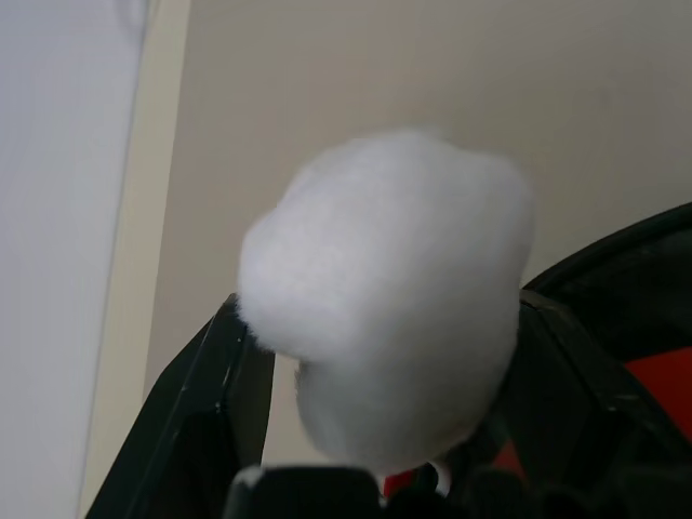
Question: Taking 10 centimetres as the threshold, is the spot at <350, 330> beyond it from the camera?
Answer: no

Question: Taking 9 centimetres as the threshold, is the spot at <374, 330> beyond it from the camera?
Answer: no

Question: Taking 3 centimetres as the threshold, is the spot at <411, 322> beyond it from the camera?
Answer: yes

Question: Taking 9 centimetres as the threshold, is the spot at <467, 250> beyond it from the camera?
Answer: no

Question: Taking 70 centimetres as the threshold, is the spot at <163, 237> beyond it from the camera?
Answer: no

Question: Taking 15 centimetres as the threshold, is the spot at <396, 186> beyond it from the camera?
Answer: no

